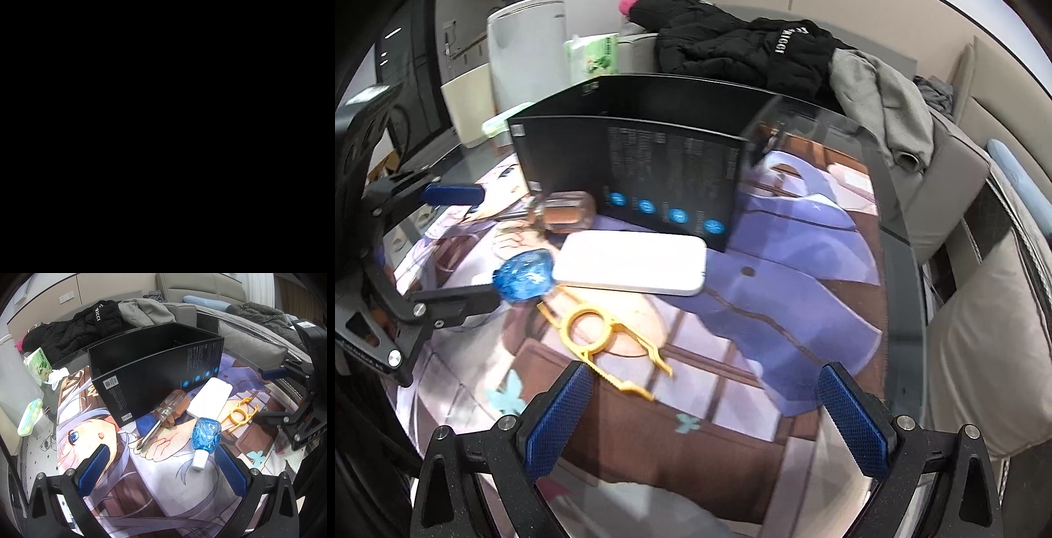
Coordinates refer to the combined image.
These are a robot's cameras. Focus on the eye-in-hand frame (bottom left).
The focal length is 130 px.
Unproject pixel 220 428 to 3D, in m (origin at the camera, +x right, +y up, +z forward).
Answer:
(0.060, -0.021, 0.121)

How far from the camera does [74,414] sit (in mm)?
169

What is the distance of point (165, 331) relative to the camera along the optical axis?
0.213 m

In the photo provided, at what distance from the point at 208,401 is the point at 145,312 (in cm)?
88.9

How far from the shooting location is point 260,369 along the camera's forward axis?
0.719 ft

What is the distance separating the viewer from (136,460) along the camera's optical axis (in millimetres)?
121

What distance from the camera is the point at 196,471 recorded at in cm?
10.8

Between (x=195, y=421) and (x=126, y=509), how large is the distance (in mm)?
124

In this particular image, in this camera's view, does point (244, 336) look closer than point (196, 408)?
No

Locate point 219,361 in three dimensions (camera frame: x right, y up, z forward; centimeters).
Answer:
(9.0, 7.4, 17.4)

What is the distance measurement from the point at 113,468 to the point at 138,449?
0.037m

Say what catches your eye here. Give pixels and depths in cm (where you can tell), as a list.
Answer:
- white cap [200,460]: 10.3 cm
- tissue pack [40,365]
- black open box [155,368]: 12.3 cm
- white flat case [210,397]: 16.0 cm
- small green case [30,415]
- amber handle [163,413]: 12.9 cm

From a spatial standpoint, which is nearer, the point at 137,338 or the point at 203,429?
the point at 203,429

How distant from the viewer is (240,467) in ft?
0.219

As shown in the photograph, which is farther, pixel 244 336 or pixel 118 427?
pixel 244 336

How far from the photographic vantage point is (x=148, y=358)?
0.110 meters

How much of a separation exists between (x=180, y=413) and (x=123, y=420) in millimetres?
66

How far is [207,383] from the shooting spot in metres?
0.179
